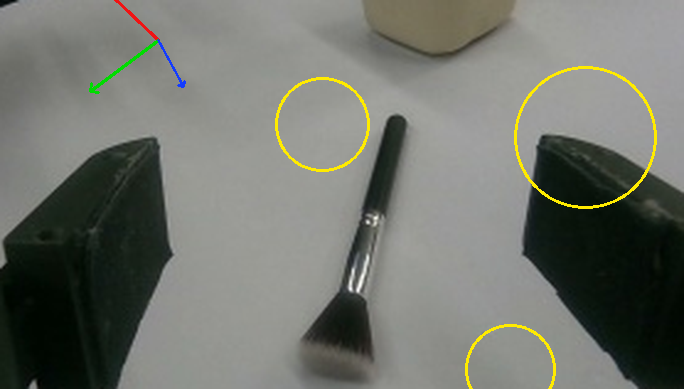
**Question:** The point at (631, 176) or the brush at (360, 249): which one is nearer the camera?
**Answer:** The nearer one is the point at (631, 176).

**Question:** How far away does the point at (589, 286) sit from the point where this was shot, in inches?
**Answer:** 3.6 inches.

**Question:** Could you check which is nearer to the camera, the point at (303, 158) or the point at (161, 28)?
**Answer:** the point at (303, 158)

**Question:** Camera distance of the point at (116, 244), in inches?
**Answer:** The camera is 3.2 inches from the point at (116, 244).

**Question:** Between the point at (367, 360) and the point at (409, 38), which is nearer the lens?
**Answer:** The point at (367, 360) sits closer.

